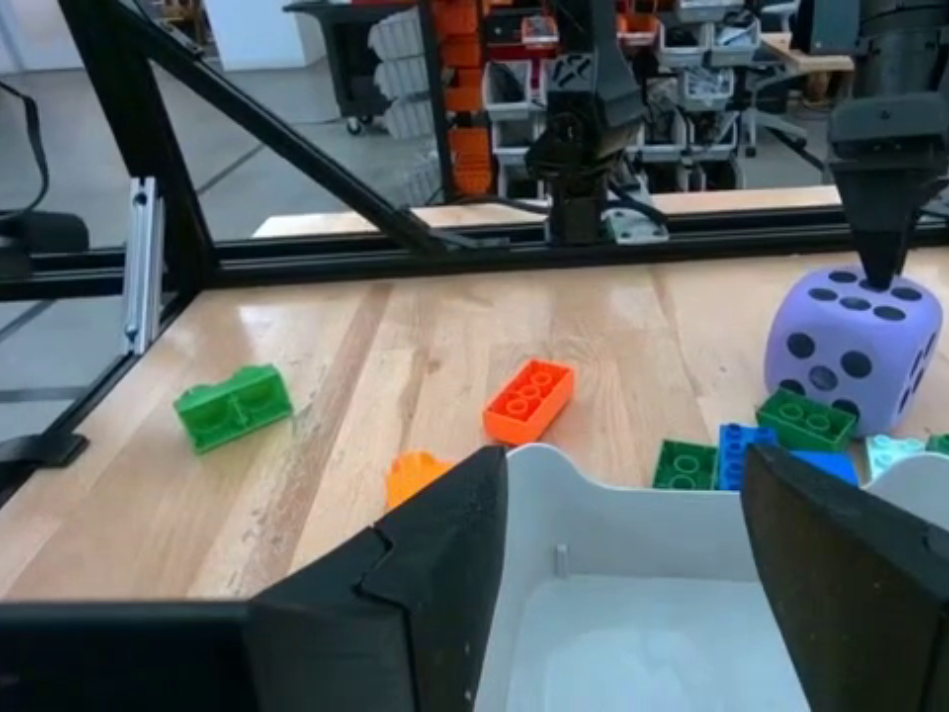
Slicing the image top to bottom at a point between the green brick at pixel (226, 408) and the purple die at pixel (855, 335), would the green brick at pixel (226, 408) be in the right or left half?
left
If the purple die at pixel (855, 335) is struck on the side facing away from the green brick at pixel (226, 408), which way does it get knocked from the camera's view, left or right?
left
